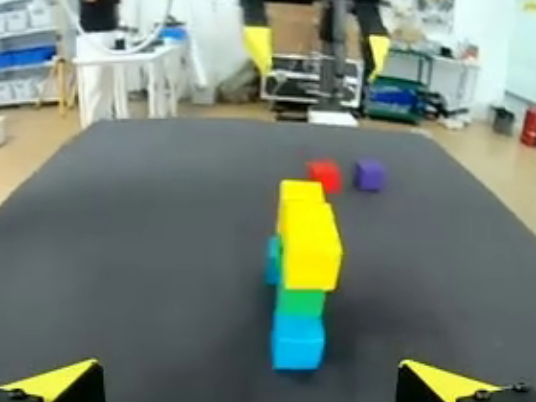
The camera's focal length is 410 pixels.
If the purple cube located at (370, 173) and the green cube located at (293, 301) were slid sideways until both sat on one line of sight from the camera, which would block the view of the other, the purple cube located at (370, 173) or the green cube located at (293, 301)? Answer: The green cube
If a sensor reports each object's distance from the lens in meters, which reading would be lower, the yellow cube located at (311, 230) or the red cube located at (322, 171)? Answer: The yellow cube
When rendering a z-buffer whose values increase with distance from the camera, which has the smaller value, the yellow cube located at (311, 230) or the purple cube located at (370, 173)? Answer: The yellow cube
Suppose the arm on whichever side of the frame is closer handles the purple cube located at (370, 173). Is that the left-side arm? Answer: No
